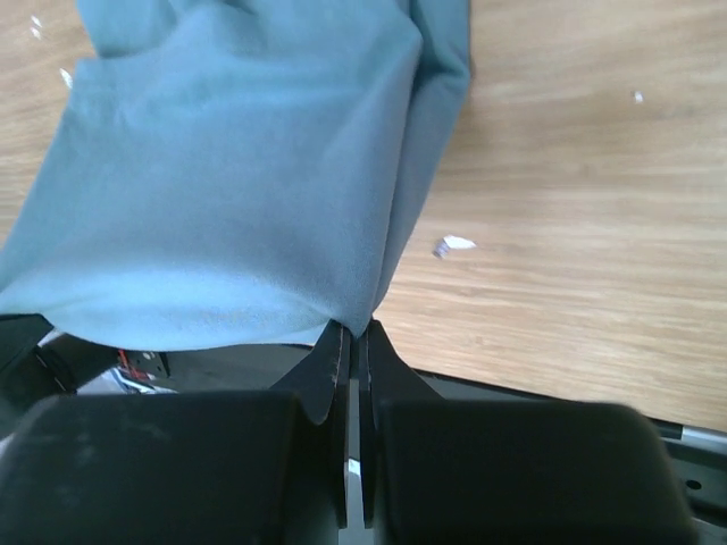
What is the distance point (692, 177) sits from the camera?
0.582 ft

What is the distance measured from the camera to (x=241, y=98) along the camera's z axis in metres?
0.237

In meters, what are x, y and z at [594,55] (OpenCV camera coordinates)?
(0.092, -0.087, 0.176)

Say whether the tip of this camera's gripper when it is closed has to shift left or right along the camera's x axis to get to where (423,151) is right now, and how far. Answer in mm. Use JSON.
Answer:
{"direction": "right", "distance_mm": 28}

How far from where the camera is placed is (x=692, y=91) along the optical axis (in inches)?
6.52

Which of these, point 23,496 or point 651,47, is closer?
point 23,496

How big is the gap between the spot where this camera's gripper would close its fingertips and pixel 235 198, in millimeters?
92

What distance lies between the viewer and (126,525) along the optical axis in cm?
2.9

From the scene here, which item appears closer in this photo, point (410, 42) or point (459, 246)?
point (410, 42)

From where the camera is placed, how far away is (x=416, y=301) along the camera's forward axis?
27.9 centimetres

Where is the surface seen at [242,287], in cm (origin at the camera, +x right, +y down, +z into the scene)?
(-4.4, 0.6, 16.1)

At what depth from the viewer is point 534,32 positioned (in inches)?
7.21

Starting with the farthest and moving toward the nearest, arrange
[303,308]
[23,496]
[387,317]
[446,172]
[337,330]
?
1. [387,317]
2. [446,172]
3. [303,308]
4. [337,330]
5. [23,496]

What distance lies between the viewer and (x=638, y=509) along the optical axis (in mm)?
30

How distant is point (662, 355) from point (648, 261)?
0.168 feet

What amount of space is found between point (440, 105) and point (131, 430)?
0.196m

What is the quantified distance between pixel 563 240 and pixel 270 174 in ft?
0.470

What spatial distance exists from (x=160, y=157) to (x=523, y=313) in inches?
8.60

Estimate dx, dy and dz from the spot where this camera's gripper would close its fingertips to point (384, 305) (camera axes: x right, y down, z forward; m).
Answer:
(0.016, 0.004, 0.145)

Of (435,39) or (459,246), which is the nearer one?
(435,39)

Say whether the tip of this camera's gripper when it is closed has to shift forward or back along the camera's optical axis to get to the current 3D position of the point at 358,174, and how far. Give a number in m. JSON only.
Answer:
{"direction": "forward", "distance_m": 0.022}

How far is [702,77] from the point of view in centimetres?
16.3

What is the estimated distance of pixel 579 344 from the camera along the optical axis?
23.5 centimetres

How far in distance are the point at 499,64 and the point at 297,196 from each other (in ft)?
0.351

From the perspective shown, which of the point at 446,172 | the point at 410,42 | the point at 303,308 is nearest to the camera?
the point at 303,308

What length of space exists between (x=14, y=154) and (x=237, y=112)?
0.386 m

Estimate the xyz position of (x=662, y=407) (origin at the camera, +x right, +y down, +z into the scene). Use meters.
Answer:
(0.153, 0.070, 0.227)
